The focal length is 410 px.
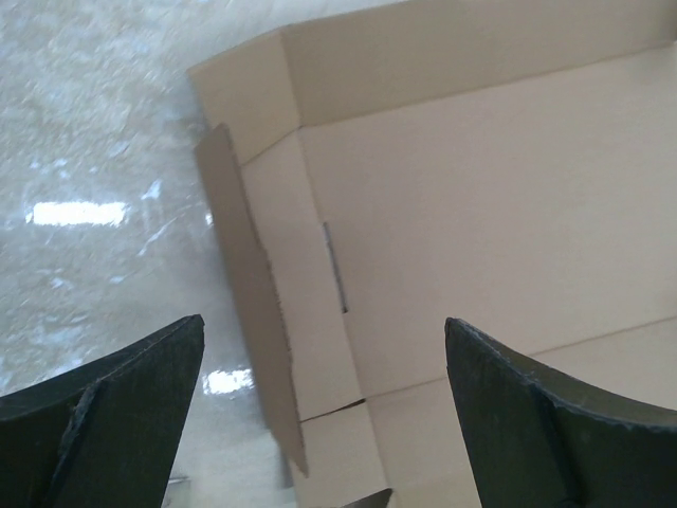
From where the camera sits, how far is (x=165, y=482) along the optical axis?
0.116 metres

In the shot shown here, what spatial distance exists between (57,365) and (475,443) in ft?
0.685

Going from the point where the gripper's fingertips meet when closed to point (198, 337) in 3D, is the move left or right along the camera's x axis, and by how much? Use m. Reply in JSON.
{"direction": "left", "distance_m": 0.043}

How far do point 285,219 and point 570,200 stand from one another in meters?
0.199

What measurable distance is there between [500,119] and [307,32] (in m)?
0.143

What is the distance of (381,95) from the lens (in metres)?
0.257

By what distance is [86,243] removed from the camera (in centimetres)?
21.3

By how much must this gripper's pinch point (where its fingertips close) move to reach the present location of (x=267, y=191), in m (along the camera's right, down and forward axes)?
(-0.038, -0.064, 0.097)

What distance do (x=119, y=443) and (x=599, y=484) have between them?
94 millimetres

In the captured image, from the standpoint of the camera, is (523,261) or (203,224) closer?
(203,224)

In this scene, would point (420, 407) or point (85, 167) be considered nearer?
point (85, 167)

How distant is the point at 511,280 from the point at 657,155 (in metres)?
0.147

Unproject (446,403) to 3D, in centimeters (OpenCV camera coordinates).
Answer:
(7.3, 10.5, 29.6)

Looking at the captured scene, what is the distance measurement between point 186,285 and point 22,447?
17.5 centimetres

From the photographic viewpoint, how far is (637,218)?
29.6 cm

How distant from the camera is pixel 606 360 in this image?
11.40 inches

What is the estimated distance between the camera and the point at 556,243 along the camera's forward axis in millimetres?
287

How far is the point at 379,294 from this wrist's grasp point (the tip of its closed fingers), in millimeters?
130

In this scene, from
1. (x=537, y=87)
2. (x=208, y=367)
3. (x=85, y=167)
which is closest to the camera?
(x=85, y=167)

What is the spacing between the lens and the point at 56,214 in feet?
0.681

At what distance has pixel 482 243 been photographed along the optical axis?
11.16 inches

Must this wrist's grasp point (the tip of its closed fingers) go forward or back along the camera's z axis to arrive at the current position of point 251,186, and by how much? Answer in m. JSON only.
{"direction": "forward", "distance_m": 0.093}

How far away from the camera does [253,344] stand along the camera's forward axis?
242mm

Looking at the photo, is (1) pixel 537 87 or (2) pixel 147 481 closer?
(2) pixel 147 481

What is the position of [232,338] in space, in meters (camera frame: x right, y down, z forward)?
(-0.068, 0.048, 0.246)

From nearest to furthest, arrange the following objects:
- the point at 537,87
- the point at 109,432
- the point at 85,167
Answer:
the point at 109,432, the point at 85,167, the point at 537,87

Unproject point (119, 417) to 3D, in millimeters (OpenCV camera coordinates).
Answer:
(-51, 36, 91)
